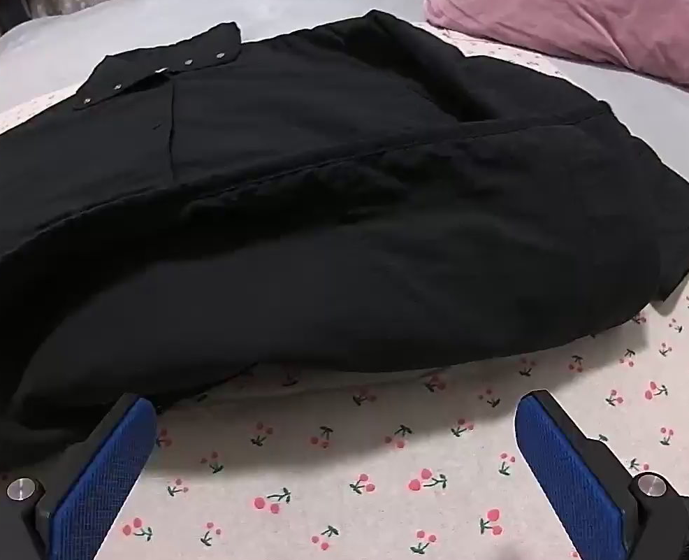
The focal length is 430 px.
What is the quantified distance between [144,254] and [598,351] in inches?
9.63

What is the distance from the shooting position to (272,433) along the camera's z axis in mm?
197

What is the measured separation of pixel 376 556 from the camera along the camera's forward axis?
15.8 cm

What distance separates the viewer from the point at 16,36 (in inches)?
35.99

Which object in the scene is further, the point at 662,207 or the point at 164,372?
the point at 662,207

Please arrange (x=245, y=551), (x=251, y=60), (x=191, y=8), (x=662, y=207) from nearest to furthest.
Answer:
(x=245, y=551), (x=662, y=207), (x=251, y=60), (x=191, y=8)

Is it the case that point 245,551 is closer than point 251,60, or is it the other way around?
point 245,551

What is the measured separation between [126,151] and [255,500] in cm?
31.3

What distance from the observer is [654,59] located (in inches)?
19.64

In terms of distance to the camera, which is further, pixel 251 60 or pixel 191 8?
pixel 191 8

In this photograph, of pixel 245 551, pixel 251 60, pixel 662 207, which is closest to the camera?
pixel 245 551

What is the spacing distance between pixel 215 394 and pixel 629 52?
0.73 meters

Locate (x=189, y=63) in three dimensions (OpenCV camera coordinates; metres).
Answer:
(-0.181, -0.251, 0.437)

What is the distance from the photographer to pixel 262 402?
20.7 centimetres

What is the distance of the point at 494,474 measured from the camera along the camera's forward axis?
0.18 metres

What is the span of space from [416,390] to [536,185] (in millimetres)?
116

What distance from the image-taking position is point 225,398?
205mm

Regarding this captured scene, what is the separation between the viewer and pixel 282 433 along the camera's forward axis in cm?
19.7

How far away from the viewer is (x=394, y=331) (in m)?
0.17

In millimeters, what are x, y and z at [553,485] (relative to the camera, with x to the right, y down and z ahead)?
(49, 49, 85)

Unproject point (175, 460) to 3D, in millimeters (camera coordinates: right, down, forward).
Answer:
(-83, 89, 189)

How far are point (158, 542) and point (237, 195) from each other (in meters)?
0.17

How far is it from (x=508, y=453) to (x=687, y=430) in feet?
0.38
